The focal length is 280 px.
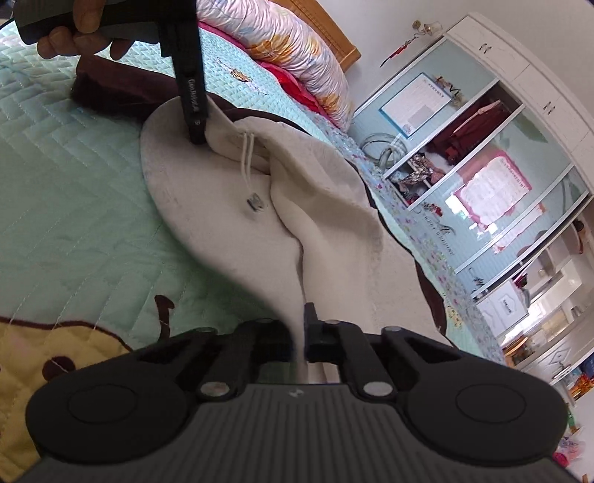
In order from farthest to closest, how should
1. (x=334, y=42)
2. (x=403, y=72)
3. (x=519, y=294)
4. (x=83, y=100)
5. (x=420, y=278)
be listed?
(x=403, y=72)
(x=519, y=294)
(x=334, y=42)
(x=420, y=278)
(x=83, y=100)

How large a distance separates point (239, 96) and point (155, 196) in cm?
44.3

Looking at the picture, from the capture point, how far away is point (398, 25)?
165.2cm

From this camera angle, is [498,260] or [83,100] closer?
[83,100]

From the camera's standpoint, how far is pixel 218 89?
17.00 inches

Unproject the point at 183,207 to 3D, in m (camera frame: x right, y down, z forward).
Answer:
(-0.064, -0.020, 0.146)

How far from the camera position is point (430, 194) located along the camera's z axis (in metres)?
2.18

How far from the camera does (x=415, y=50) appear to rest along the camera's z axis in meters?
2.00

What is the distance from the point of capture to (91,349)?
76mm

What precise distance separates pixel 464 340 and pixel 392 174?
210.7 centimetres

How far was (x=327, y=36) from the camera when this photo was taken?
54.17 inches

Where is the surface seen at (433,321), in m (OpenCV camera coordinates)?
(0.206, 0.119, 0.373)

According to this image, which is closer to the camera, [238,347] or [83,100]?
[238,347]

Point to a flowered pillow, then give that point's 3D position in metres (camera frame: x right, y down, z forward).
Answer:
(297, 48), at (-0.002, -0.825, 0.965)

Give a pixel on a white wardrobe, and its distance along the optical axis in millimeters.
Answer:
(493, 123), 1850 millimeters

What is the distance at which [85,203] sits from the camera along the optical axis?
0.363 ft

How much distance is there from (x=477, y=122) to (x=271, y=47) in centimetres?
203.8

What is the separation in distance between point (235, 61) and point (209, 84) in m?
0.47

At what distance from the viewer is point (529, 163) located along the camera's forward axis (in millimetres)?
1657

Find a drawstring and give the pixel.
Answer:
(246, 163)
